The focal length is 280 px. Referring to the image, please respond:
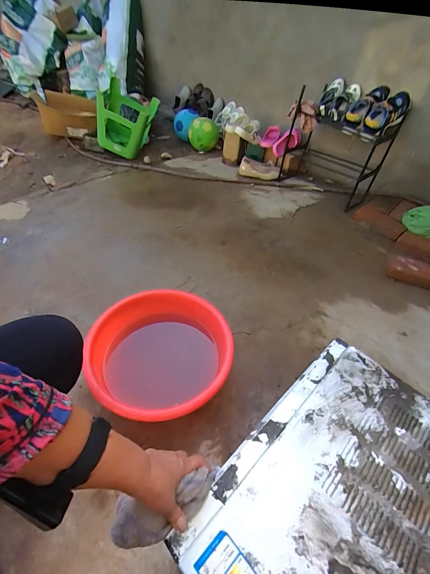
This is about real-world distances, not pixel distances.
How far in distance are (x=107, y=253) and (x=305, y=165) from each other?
132.1cm

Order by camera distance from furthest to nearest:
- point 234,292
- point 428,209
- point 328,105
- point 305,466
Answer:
point 328,105, point 428,209, point 234,292, point 305,466

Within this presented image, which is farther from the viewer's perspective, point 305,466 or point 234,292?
point 234,292

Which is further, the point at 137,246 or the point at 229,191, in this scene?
the point at 229,191

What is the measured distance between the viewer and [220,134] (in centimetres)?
191.8

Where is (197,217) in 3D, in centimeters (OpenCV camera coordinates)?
(-7.8, -31.8, 126.9)

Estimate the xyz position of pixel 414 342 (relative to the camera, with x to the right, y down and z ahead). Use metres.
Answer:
(0.636, 0.176, 0.877)

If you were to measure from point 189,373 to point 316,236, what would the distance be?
0.85m

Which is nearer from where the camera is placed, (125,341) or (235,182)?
(125,341)

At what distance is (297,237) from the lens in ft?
4.06

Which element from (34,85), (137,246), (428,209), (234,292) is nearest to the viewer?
(234,292)

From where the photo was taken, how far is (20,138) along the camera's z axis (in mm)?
1587

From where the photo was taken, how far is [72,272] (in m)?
0.95

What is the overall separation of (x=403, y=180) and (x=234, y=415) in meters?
1.48

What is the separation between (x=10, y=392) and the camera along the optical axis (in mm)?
226

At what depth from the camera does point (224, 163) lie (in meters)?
1.78

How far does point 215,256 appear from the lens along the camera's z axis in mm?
1094

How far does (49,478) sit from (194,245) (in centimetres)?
96.8

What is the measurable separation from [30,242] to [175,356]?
662 millimetres

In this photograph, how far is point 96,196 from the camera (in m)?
1.40

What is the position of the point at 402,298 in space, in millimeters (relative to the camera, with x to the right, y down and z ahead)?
(714, 43, 1047)

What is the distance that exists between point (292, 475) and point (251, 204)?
123.4cm

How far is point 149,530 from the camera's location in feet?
1.11
